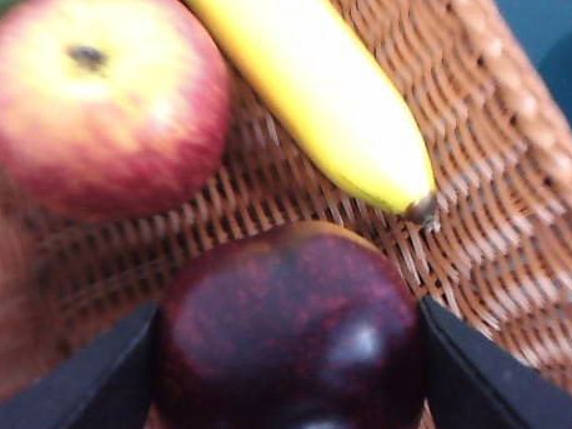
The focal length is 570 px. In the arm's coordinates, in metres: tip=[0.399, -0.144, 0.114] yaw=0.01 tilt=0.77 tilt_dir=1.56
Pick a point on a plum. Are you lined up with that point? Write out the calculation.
Plum: pixel (292, 348)
Going straight down, the gripper lands at: (294, 316)
Offset right in the image: about -0.001 m
Offset up in the image: about -0.010 m
Image right, in the arm's axes = (cos(yaw), sin(yaw)) = (cos(0.01), sin(0.01)) = (1.000, 0.010)
Image up, in the arm's axes = (-sin(yaw), cos(yaw)) = (-0.010, 1.000)
Move = offset right * image right + offset up * image up = -0.001 * (1.000, 0.010) + (-0.010) * (-0.010, 1.000) = (-0.001, -0.010) m
Target = tip + move = (0.399, -0.144) + (-0.001, -0.010) = (0.398, -0.154) m
Length of the move = sqrt((-0.001)^2 + (-0.010)^2) = 0.010 m
Lined up (within 0.02 m)? 0.010 < 0.02, so yes
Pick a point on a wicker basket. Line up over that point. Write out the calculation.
Wicker basket: pixel (506, 193)
Going straight down, the gripper lands at: (294, 316)
Offset right in the image: about 0.065 m
Offset up in the image: about 0.042 m
Image right, in the arm's axes = (cos(yaw), sin(yaw)) = (cos(0.01), sin(0.01)) = (1.000, 0.010)
Image up, in the arm's axes = (-sin(yaw), cos(yaw)) = (-0.010, 1.000)
Move = offset right * image right + offset up * image up = 0.065 * (1.000, 0.010) + 0.042 * (-0.010, 1.000) = (0.065, 0.043) m
Target = tip + move = (0.399, -0.144) + (0.065, 0.043) = (0.464, -0.101) m
Length of the move = sqrt(0.065^2 + 0.043^2) = 0.078 m
Lined up before moving (within 0.02 m)? 0.078 >= 0.02, so no
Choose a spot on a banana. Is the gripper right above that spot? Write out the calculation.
Banana: pixel (281, 54)
Going straight down, the gripper lands at: (294, 316)
Offset right in the image: about -0.003 m
Offset up in the image: about 0.087 m
Image right, in the arm's axes = (cos(yaw), sin(yaw)) = (cos(0.01), sin(0.01)) = (1.000, 0.010)
Image up, in the arm's axes = (-sin(yaw), cos(yaw)) = (-0.010, 1.000)
Move = offset right * image right + offset up * image up = -0.003 * (1.000, 0.010) + 0.087 * (-0.010, 1.000) = (-0.004, 0.087) m
Target = tip + move = (0.399, -0.144) + (-0.004, 0.087) = (0.395, -0.057) m
Length of the move = sqrt((-0.004)^2 + 0.087^2) = 0.087 m
Lined up (within 0.02 m)? 0.087 >= 0.02, so no
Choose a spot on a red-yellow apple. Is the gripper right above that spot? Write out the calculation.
Red-yellow apple: pixel (100, 91)
Going straight down, the gripper lands at: (294, 316)
Offset right in the image: about -0.049 m
Offset up in the image: about 0.056 m
Image right, in the arm's axes = (cos(yaw), sin(yaw)) = (cos(0.01), sin(0.01)) = (1.000, 0.010)
Image up, in the arm's axes = (-sin(yaw), cos(yaw)) = (-0.010, 1.000)
Move = offset right * image right + offset up * image up = -0.049 * (1.000, 0.010) + 0.056 * (-0.010, 1.000) = (-0.050, 0.056) m
Target = tip + move = (0.399, -0.144) + (-0.050, 0.056) = (0.349, -0.088) m
Length of the move = sqrt((-0.050)^2 + 0.056^2) = 0.075 m
Lined up (within 0.02 m)? 0.075 >= 0.02, so no
